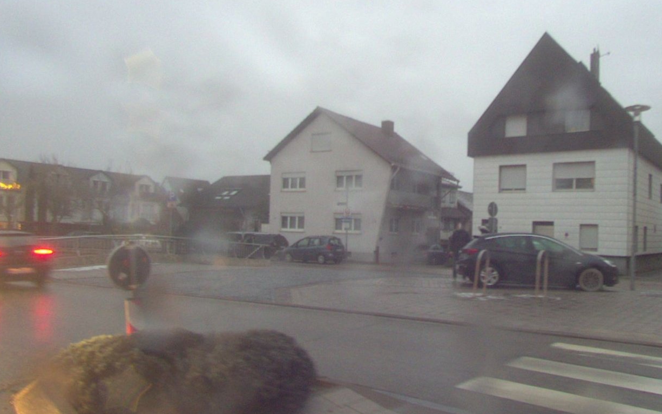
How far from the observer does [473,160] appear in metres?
31.0

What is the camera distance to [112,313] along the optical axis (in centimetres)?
1023

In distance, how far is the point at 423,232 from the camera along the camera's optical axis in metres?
39.8

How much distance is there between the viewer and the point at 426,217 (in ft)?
132

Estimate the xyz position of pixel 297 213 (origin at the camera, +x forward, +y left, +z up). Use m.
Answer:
(38.25, 2.25, -0.48)

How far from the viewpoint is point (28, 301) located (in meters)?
12.3

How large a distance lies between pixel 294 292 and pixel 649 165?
2583cm

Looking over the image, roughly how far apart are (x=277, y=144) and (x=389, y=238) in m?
10.4

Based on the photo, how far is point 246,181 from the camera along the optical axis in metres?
63.3

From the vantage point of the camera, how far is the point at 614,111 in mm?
25790

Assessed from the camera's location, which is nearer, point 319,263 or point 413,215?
point 319,263

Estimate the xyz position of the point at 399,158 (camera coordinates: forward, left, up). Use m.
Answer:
(36.81, -4.79, 3.24)

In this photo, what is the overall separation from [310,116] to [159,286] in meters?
32.7

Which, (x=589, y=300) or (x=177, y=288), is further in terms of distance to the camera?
(x=589, y=300)

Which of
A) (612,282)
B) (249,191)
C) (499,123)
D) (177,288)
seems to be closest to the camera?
(177,288)

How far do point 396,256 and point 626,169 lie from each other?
16.0m

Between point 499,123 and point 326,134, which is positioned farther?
point 326,134

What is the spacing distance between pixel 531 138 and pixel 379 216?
10.5 meters

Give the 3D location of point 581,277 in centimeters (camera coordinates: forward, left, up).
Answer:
(1316, -642, -176)

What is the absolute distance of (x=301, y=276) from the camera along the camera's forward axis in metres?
16.7

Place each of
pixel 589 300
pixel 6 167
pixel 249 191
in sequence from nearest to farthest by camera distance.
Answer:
pixel 589 300, pixel 249 191, pixel 6 167

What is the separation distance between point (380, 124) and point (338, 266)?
14.3 metres

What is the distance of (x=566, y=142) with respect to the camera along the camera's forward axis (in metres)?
27.3
